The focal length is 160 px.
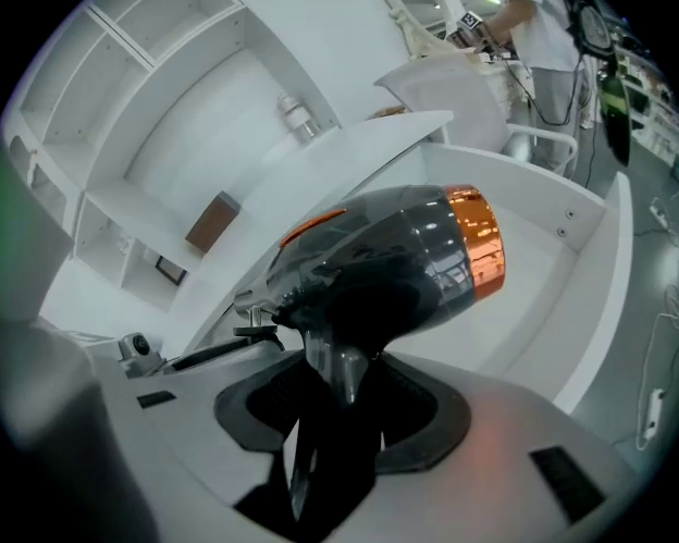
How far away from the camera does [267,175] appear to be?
0.589 m

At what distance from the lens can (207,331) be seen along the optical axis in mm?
209

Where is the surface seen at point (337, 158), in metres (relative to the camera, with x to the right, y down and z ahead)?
(-0.003, -0.198, 0.253)

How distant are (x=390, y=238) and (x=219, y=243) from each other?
1.834ft

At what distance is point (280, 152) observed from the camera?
1.866 feet

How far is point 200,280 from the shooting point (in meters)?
0.369

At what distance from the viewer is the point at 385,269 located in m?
0.068

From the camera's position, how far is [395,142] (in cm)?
18.5

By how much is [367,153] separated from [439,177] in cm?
15.4

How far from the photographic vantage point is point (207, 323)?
0.203m

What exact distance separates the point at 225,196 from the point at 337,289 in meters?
0.661

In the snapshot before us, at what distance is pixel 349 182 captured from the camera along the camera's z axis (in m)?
0.182

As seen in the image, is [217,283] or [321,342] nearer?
[321,342]

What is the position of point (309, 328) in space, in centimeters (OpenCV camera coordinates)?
(-1.7, 3.2, 9.0)

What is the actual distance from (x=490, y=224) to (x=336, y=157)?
28.4 cm

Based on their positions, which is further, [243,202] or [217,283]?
[243,202]

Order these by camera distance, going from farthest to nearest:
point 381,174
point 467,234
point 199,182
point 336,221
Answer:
point 199,182 > point 381,174 > point 336,221 > point 467,234

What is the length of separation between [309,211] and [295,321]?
0.138 meters

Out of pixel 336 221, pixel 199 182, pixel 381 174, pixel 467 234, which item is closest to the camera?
pixel 467 234

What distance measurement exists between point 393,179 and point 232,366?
31.8 cm

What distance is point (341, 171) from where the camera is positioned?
21.1 centimetres

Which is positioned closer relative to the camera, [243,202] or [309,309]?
[309,309]

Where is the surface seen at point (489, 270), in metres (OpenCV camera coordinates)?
(0.069, 0.000, 0.060)
